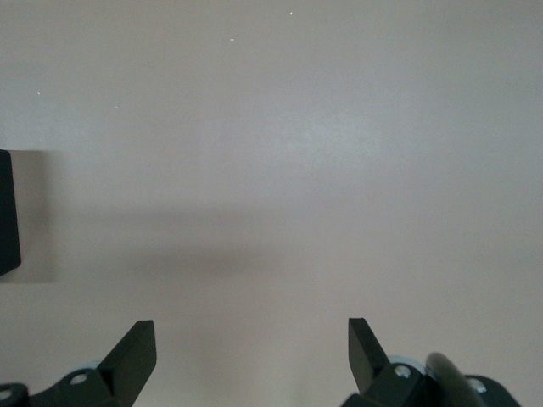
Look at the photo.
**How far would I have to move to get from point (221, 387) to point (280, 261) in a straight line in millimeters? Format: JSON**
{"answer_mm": 289}

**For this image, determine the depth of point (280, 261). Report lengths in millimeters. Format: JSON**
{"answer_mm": 630}

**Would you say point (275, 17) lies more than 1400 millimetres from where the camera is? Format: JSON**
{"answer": false}

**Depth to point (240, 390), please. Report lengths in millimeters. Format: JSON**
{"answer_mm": 660}

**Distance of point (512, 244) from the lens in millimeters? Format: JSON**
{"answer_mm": 627}

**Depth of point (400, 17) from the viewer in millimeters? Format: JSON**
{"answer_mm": 580}

